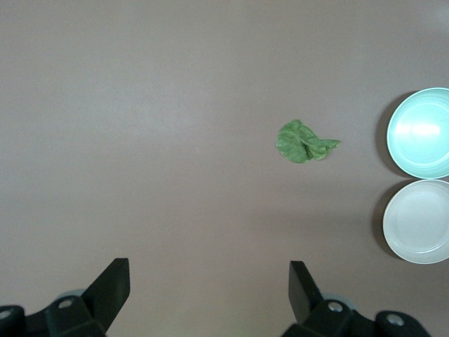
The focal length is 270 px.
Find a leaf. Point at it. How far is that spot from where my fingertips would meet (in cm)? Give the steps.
Where the fingertips would meet: at (209, 274), depth ≈ 16.4 cm
Leaf: at (298, 144), depth ≈ 62.5 cm
Ahead = object depth - fingertip depth = 62.5 - 16.4 = 46.1 cm
Right of the fingertips ≈ 17.5 cm
Down from the fingertips ≈ -12.5 cm
Total distance = √(ahead² + right² + down²) = √(46.1² + 17.5² + (-12.5)²) = 50.9 cm
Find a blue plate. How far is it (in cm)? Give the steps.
Pixel: (418, 126)
Edge pixels: (417, 92), (417, 177)
Apparent size = 177 - 92 = 85 px
Physical size ≈ 18.7 cm
Depth = focal length · physical size / apparent size = 270 · 18.7 / 85 = 59.4 cm
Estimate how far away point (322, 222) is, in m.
0.646
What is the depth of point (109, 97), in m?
0.625
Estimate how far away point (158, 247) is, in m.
0.664
